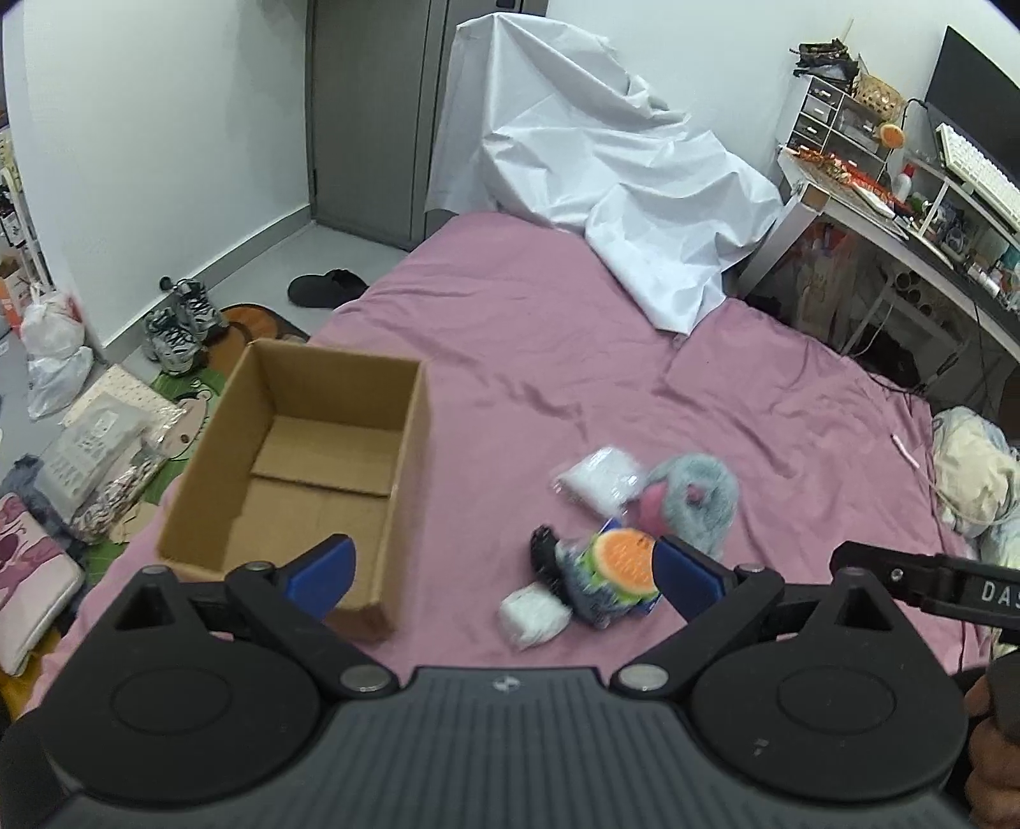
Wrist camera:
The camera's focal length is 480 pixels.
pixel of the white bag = x=600, y=479
